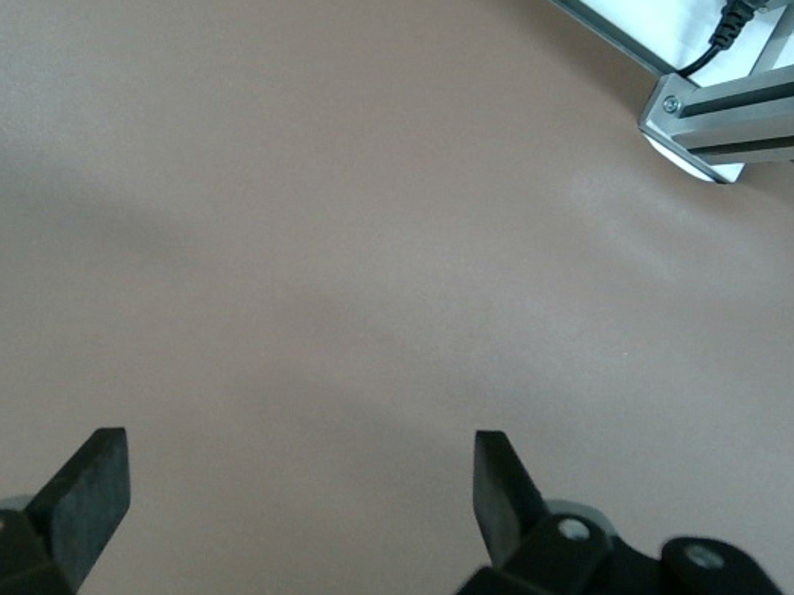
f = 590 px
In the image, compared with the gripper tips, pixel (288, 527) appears lower.
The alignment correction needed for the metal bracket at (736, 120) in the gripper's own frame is 9.4 inches right and 4.6 inches up.
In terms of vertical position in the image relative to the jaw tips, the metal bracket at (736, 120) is further up.
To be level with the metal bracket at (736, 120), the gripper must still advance 7.2 inches.
